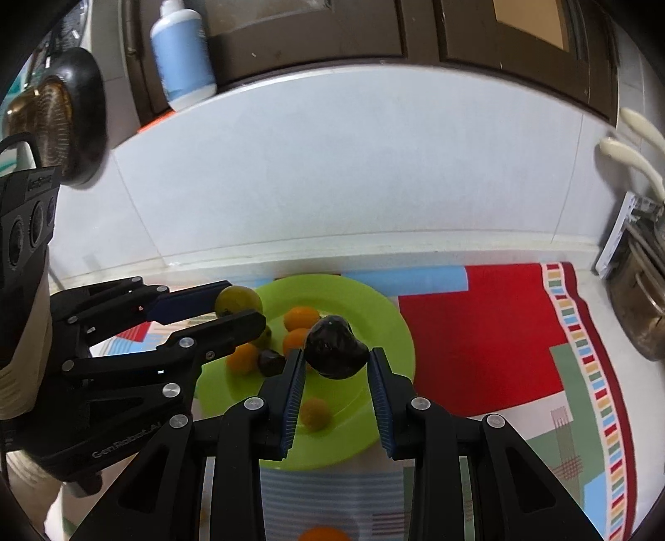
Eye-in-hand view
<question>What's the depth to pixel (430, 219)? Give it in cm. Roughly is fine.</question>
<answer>about 27 cm</answer>
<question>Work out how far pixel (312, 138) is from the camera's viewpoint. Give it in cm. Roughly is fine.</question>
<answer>about 21 cm</answer>
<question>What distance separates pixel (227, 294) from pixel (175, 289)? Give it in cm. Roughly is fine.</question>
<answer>about 26 cm</answer>
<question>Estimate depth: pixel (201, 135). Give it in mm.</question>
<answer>about 205 mm</answer>
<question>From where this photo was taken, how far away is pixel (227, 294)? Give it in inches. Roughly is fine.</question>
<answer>about 6 in</answer>
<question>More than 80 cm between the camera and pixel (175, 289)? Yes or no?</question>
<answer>no</answer>
